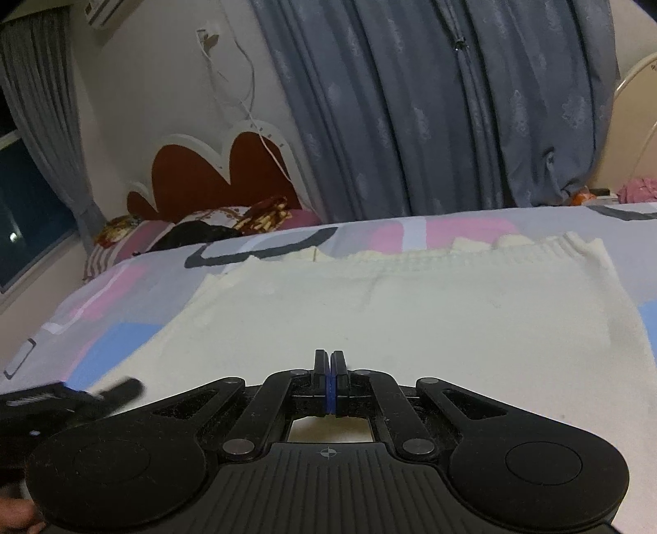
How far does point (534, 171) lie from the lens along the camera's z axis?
843 mm

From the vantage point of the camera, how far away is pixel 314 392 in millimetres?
96

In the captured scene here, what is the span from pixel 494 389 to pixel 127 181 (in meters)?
2.30

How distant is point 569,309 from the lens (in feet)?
0.53

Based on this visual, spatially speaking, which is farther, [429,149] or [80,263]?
[80,263]

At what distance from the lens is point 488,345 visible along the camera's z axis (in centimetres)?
17.1

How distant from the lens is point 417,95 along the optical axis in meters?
0.91

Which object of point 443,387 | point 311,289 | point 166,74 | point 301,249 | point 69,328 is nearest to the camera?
point 443,387

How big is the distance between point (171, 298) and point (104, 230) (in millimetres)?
1635

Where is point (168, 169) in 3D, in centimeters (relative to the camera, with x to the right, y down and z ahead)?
(-92.0, -67.3, 150.6)

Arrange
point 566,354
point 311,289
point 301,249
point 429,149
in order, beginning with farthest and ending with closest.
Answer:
point 429,149 > point 301,249 > point 311,289 > point 566,354

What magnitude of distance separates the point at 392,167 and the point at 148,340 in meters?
1.03

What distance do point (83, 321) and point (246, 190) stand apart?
1.12 meters

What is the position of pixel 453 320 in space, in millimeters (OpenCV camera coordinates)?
(86, 24, 198)

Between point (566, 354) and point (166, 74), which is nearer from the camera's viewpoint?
point (566, 354)

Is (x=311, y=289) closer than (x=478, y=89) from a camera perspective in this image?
Yes

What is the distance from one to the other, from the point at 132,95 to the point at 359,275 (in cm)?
199.3

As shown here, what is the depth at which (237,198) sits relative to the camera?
145.1 cm

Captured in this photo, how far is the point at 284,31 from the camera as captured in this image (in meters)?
0.87

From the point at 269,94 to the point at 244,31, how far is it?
0.36 metres

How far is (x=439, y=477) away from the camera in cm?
4.6

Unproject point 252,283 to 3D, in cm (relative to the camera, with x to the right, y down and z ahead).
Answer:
(-8.3, -0.2, 32.9)

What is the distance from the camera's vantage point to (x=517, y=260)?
22.0 centimetres
